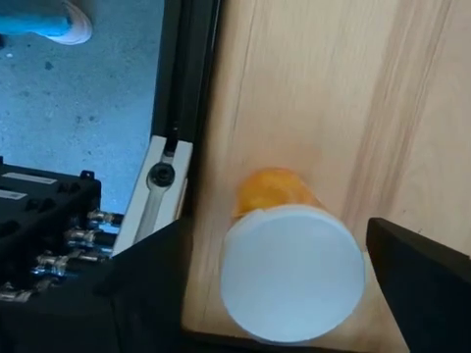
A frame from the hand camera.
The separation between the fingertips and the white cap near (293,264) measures 18 mm.
